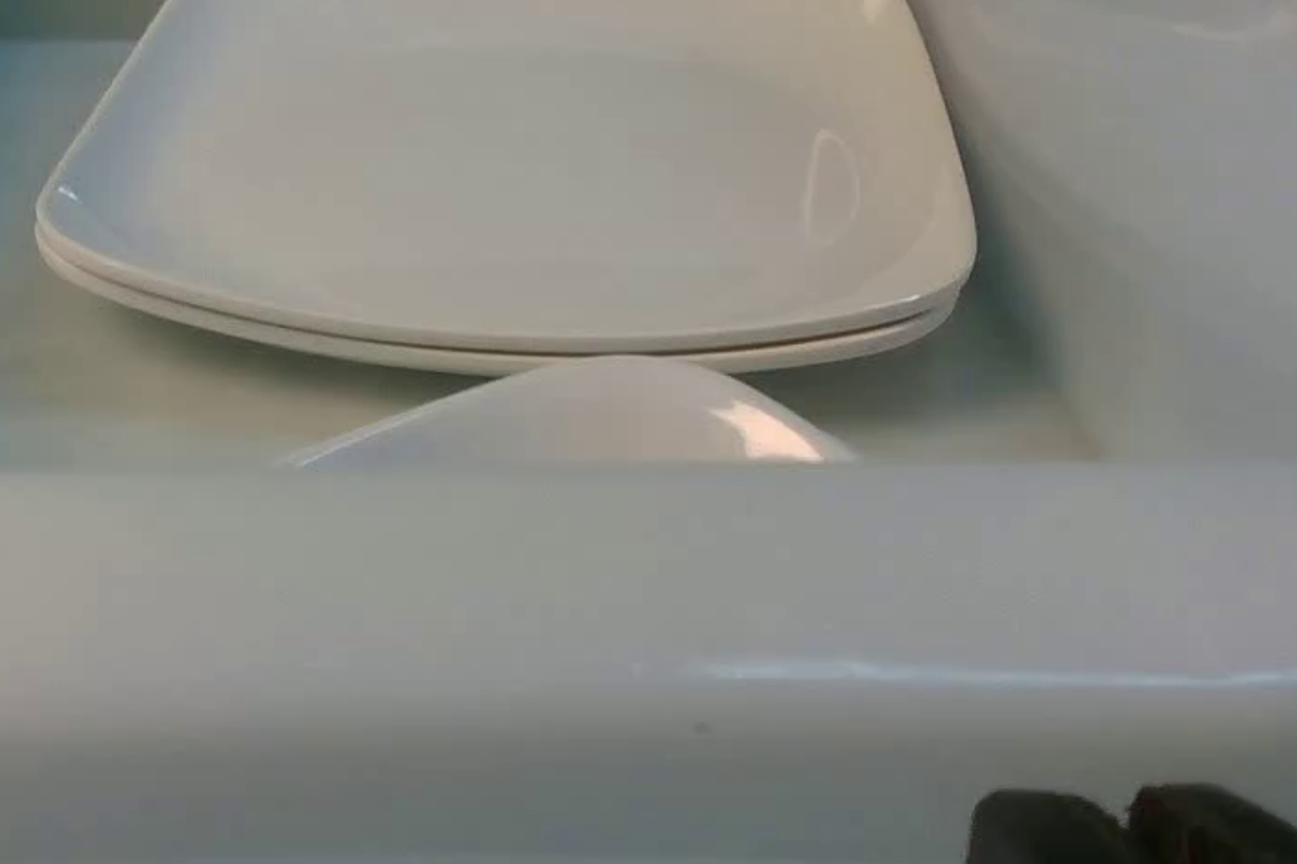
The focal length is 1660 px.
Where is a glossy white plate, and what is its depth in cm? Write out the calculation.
Location: (439, 151)
Edges: (81, 132), (959, 165)
Apparent size = √((959 - 81)² + (165 - 132)²) = 879 px
True size ≈ 23.0 cm
Depth = focal length × true size / apparent size = 1660 × 23.0 / 879 = 43.4 cm
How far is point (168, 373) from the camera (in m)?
0.416
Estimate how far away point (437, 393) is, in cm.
40.1
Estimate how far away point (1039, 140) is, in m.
0.424
